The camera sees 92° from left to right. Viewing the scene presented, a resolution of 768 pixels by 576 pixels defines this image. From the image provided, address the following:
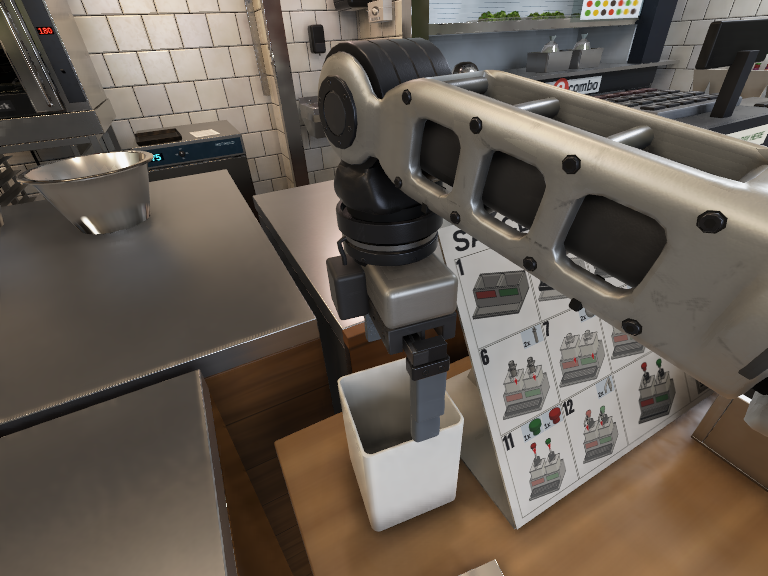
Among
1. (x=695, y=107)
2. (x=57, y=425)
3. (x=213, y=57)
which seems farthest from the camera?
(x=213, y=57)

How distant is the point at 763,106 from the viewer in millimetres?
1099

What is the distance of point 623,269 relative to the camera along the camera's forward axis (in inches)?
4.77

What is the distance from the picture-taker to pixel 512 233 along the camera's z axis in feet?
0.470

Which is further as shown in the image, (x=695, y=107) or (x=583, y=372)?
(x=695, y=107)

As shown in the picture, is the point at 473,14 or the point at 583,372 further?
the point at 473,14

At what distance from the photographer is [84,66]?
81.61 inches

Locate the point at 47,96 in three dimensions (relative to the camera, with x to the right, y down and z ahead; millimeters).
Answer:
(-1642, -934, 1808)

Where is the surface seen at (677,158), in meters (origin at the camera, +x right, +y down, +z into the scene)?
(0.103, -0.046, 0.130)

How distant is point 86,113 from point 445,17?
285.8 centimetres

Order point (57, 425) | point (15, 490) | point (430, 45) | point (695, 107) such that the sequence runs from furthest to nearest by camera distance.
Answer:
point (695, 107), point (57, 425), point (15, 490), point (430, 45)

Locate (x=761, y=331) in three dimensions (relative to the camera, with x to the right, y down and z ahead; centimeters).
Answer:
(9.0, 1.0, 8.8)

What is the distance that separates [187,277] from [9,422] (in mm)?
283

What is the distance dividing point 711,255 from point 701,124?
1.087m

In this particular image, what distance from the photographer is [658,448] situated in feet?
1.405

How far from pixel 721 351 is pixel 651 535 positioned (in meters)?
0.379

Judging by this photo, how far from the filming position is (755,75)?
1829 mm

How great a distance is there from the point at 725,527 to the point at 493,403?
25.7cm

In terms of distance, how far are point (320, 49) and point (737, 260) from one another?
342.3cm

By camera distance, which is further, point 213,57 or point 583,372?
point 213,57

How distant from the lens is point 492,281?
0.352 meters

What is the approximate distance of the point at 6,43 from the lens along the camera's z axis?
166.9 centimetres

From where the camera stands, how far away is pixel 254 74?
113.53 inches
